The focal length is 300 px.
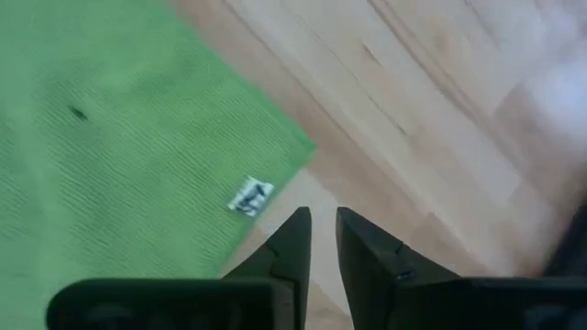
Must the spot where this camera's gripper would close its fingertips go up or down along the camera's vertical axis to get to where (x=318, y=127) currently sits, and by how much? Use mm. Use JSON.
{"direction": "up", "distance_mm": 42}

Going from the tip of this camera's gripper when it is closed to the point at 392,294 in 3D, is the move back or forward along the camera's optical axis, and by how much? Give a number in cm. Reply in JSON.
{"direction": "back", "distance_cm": 4.9}

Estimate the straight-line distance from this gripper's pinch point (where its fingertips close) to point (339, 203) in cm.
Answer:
7.5

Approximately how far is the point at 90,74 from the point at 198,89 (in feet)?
0.177

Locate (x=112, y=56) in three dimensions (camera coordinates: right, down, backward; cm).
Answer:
(-9.7, -5.8, -15.6)

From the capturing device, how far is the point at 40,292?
0.455ft

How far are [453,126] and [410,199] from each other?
6.4 centimetres

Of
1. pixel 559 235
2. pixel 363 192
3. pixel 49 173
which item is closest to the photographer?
pixel 49 173

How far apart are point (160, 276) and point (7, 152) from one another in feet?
0.306

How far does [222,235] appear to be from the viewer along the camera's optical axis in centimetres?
16.3

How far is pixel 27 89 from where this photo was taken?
145mm

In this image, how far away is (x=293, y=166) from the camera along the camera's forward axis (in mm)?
177

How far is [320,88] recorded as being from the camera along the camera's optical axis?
18.6cm

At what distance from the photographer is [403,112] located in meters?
0.200

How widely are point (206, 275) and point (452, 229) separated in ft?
0.531

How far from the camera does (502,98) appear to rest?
0.225 metres

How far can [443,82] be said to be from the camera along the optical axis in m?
0.211

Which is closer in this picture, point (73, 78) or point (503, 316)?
point (503, 316)

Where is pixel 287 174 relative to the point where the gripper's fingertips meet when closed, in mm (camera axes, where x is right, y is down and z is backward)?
(-15, -14, -66)

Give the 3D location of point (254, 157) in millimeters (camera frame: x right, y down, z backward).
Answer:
(-23, -5, -171)

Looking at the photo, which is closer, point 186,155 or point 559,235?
point 186,155

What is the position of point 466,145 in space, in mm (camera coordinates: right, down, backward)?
(123, -15, -212)

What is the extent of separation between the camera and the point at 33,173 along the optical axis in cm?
14.2

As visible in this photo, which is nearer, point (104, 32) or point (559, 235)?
point (104, 32)

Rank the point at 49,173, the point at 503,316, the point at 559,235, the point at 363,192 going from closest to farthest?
the point at 503,316, the point at 49,173, the point at 363,192, the point at 559,235

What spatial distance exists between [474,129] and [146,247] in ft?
0.746

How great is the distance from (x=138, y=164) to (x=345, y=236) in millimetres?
119
